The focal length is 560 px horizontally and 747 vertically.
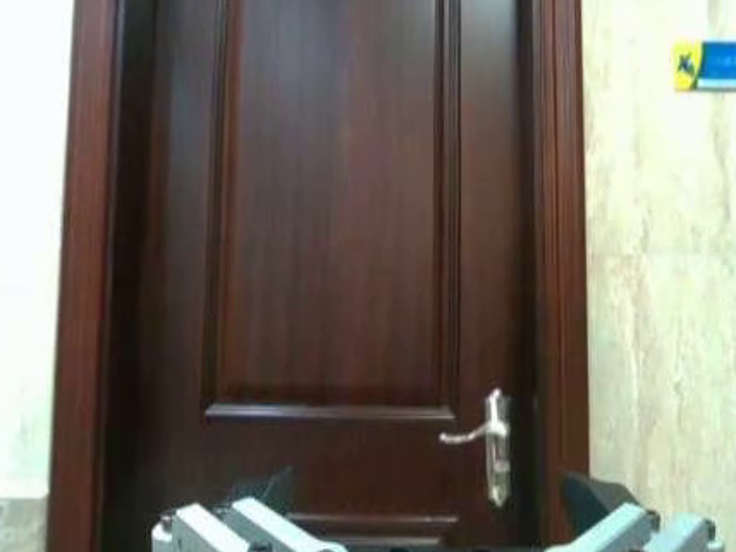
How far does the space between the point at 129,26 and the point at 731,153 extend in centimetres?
101.7

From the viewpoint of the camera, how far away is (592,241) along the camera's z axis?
34.60 inches

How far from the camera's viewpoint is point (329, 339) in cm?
98.3

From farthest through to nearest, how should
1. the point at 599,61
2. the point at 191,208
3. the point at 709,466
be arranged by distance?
1. the point at 191,208
2. the point at 599,61
3. the point at 709,466

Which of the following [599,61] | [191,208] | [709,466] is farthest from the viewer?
[191,208]

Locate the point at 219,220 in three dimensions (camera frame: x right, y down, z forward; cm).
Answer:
(-26.3, -7.3, 101.9)

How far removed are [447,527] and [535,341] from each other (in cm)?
27.8

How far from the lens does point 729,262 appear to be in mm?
860

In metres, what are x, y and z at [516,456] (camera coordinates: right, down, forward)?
(0.253, 0.229, 0.926)

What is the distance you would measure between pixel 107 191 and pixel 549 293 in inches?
28.09

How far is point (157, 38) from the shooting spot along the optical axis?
1063 millimetres

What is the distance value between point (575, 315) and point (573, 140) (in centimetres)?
21.2

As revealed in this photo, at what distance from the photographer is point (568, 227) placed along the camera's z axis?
0.87 m

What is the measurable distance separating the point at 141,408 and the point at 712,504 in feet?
3.05

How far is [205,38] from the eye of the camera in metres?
1.06

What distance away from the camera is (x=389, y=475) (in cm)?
94.6

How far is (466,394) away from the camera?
0.96 meters

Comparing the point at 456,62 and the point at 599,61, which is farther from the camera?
the point at 456,62

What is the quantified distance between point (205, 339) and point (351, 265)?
273 mm

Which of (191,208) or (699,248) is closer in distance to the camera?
(699,248)

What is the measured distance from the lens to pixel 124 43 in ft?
3.19

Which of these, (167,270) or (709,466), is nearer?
(709,466)

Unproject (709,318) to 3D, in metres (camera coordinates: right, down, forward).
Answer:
(0.542, 0.051, 0.851)
